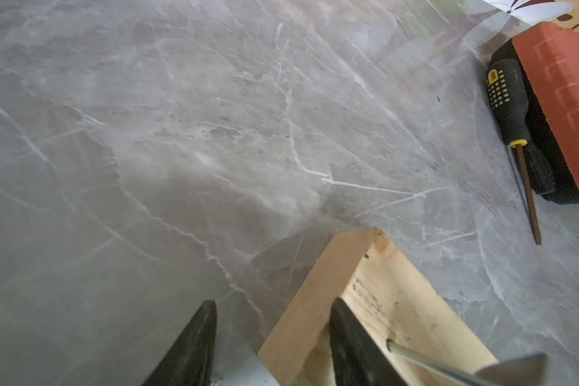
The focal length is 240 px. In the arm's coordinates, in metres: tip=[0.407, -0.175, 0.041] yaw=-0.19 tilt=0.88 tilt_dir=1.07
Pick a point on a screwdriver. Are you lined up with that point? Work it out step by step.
Screwdriver: at (506, 95)
Where the gripper would land if lowered vertically: (249, 305)
Offset right in the picture ≈ 0.280 m
Offset up in the picture ≈ 0.186 m
Picture right, in the arm's axes = (cos(yaw), sin(yaw)) = (cos(-0.19), sin(-0.19)) = (0.982, -0.189)
Picture up, in the arm's axes = (-sin(yaw), cos(yaw)) = (0.189, 0.982)
Move = offset right × picture right + offset up × picture up = 0.280 × (0.982, -0.189) + 0.186 × (0.189, 0.982) = (0.310, 0.130) m
Target = tip + move = (0.407, -0.175) + (0.310, 0.130) = (0.717, -0.045) m
Length of the move = √(0.310² + 0.130²) = 0.336 m
Lined up (within 0.02 m)? 0.336 ≥ 0.02, so no
